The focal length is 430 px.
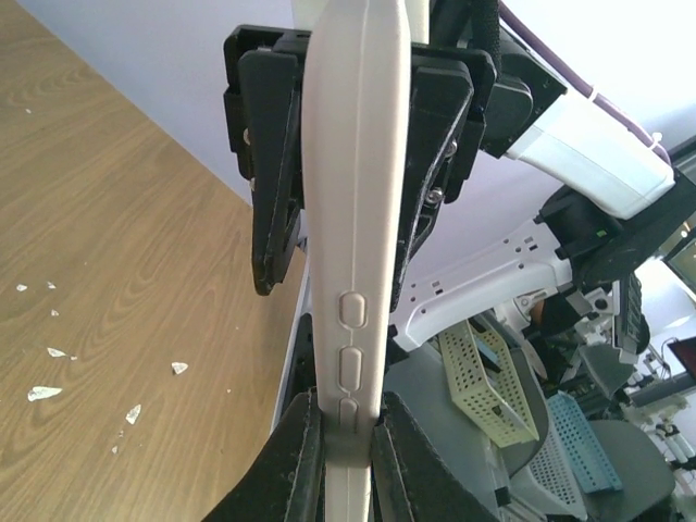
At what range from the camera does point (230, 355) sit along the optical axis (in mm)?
478

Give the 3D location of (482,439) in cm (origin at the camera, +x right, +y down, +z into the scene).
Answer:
(27.4, 35.2, 85.6)

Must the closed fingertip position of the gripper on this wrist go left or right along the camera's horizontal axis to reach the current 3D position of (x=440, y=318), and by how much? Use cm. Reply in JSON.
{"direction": "right", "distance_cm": 10.1}

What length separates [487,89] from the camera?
16.5cm

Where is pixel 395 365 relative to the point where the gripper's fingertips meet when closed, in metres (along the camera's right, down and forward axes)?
(0.085, 0.142, 0.654)

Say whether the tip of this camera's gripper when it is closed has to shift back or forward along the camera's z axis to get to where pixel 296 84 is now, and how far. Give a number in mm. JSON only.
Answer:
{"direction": "forward", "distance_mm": 39}

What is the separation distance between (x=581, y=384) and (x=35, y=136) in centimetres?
358.6

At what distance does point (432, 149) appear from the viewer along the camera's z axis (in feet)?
0.424

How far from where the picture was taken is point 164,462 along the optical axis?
356 millimetres

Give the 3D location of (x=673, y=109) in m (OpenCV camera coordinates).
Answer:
(0.496, -0.237, 0.639)

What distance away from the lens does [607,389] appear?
2.898 metres

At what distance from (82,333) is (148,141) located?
314 millimetres

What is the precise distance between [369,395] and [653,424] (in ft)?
11.964

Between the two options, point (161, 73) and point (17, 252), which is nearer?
point (17, 252)

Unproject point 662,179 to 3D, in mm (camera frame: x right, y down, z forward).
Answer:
(261, -71, 348)

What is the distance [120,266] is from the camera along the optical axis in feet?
1.412

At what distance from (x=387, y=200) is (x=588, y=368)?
353.5cm

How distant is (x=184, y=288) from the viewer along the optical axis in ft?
1.579

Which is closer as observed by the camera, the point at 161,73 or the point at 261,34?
the point at 261,34

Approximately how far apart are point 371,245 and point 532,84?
238 millimetres

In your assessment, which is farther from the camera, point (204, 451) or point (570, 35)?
point (570, 35)

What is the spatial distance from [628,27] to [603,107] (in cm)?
39.0

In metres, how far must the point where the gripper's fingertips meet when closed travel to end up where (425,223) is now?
0.096

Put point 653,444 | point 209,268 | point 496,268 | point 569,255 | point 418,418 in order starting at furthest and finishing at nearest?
point 653,444, point 418,418, point 209,268, point 496,268, point 569,255

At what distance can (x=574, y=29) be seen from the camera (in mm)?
583

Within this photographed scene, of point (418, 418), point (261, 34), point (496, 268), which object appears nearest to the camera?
point (261, 34)

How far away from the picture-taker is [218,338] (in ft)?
1.569
